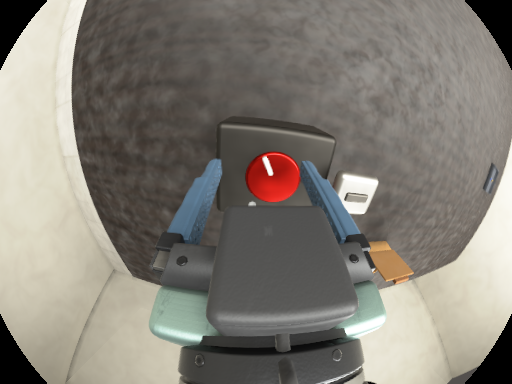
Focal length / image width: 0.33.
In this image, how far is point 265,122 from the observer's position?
194 millimetres

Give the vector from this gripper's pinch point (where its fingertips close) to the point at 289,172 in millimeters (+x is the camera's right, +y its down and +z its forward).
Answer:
(33, 2, 24)

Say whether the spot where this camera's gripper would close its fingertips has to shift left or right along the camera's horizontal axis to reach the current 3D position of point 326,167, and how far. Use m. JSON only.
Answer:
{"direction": "right", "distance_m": 0.079}

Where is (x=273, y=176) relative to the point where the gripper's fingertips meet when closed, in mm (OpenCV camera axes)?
(15, 7, 27)

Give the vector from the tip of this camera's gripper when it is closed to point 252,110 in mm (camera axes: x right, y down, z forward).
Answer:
(-11, -121, 114)

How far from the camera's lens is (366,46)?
196 mm

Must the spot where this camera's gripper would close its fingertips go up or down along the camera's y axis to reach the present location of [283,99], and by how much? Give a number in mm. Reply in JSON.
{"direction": "up", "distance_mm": 139}

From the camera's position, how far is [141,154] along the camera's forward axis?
320mm

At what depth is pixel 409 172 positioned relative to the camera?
326mm

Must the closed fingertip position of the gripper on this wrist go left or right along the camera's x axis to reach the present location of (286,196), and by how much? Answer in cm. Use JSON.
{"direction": "right", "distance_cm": 3.2}

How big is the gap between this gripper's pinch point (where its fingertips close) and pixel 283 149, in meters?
0.036

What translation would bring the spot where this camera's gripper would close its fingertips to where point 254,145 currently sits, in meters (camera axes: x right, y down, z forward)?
(-0.007, -0.026, 0.013)

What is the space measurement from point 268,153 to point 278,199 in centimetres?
5.9

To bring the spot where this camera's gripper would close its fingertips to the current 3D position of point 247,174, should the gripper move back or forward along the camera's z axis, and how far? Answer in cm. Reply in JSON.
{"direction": "forward", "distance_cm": 2.6}

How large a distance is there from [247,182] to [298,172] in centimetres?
6.0

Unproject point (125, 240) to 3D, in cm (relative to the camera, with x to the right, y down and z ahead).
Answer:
(-47.1, 17.5, 47.4)

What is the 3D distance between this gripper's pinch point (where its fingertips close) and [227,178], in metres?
0.052

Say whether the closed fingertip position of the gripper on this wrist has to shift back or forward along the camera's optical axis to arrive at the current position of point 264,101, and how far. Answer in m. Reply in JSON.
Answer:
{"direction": "forward", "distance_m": 0.105}

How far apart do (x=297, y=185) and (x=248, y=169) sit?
61 millimetres

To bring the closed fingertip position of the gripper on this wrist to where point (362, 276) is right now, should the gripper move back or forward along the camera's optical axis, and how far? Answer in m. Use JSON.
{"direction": "back", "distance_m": 0.117}
